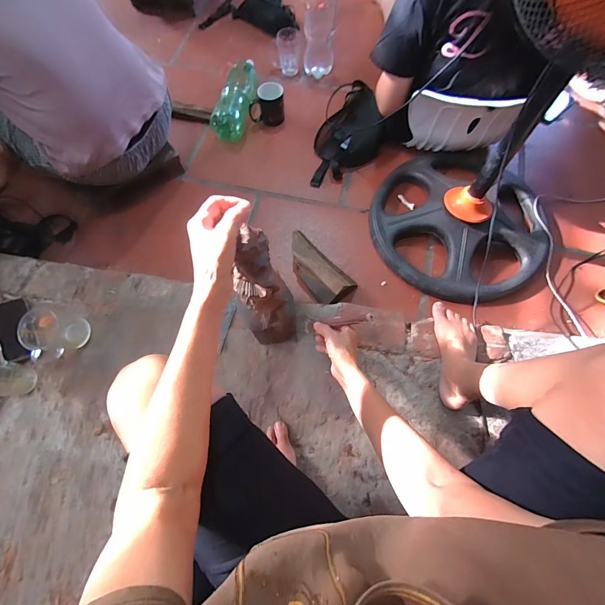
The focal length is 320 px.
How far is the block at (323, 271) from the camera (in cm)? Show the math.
Edges: (292, 232), (355, 290)
Physical span: about 22.8 cm
Span in the image = sqrt((355 - 292)^2 + (290 - 232)^2) = 86 px
Depth = focal length * physical span / span in the image = 320 * 22.8 / 86 = 84.8 cm
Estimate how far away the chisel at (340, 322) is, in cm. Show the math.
Edges: (308, 327), (372, 318)
Physical span: about 12.2 cm
Span in the image = sqrt((372 - 308)^2 + (327 - 318)^2) = 65 px
Depth = focal length * physical span / span in the image = 320 * 12.2 / 65 = 60.1 cm
